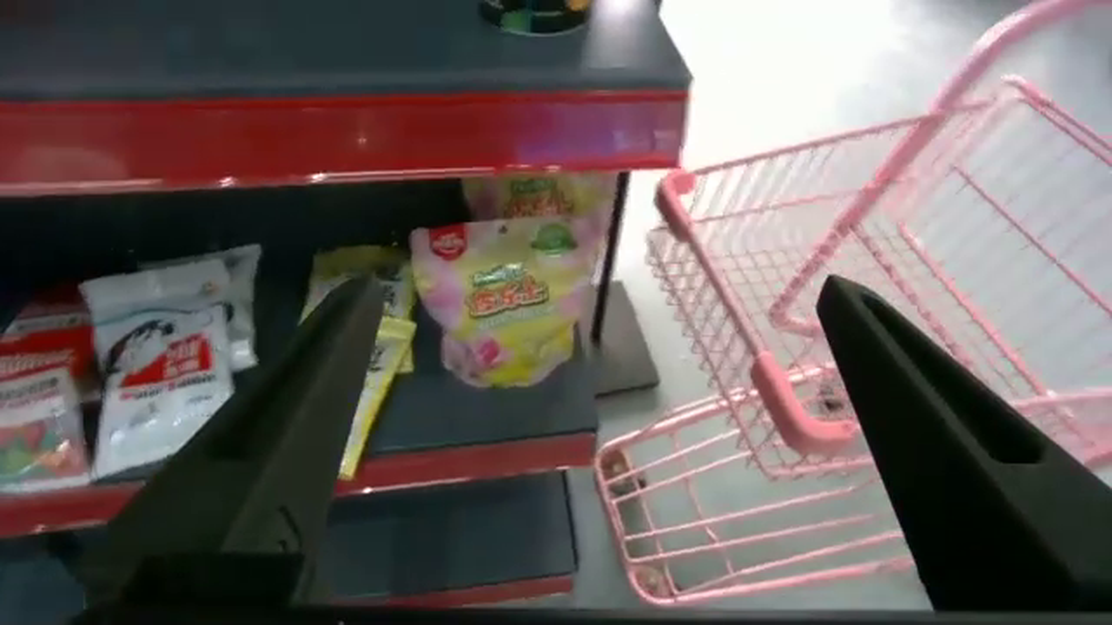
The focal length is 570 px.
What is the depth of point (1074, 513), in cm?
7.1
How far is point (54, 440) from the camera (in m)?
0.557
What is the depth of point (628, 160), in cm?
29.6
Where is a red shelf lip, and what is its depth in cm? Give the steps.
Location: (122, 146)
Edges: (343, 97), (344, 182)
Size in the image = √((344 − 343)² + (182 − 97)²) = 85 px
Actual size ≈ 4.0 cm
Distance from the camera = focal length × actual size / size in the image = 570 × 4.0 / 85 = 26.8 cm
